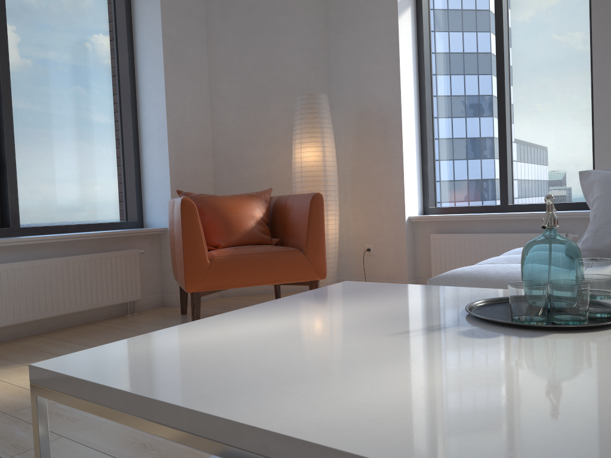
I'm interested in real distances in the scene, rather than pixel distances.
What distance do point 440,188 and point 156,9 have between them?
8.57 ft

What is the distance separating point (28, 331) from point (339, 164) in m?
2.58

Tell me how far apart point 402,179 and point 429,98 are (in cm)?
80

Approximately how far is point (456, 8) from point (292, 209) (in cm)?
223

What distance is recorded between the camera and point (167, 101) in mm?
3932

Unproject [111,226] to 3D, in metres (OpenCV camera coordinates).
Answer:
(-1.44, -0.02, 3.92)

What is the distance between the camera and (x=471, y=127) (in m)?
4.22

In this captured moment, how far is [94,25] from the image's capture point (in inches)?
156

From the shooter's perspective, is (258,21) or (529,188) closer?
(529,188)

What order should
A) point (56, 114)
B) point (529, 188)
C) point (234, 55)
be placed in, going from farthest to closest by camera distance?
point (234, 55) → point (529, 188) → point (56, 114)

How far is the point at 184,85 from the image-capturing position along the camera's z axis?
406 centimetres

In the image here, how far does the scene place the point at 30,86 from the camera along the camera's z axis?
357 cm

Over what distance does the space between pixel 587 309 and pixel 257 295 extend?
346 cm

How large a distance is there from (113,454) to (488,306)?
3.80 ft

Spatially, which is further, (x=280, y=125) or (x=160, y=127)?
(x=280, y=125)

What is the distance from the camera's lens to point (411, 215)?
4.18 metres

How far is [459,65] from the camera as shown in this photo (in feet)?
13.9

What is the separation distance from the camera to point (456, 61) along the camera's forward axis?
4.25 meters

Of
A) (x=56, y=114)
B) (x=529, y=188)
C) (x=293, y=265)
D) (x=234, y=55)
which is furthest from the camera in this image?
(x=234, y=55)

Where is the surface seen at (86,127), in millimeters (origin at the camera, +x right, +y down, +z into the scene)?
(-1614, -751, 3906)

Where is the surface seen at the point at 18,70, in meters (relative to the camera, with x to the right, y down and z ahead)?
(-1.91, -1.05, 3.51)

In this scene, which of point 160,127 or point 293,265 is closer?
point 293,265

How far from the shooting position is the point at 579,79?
3.75 m
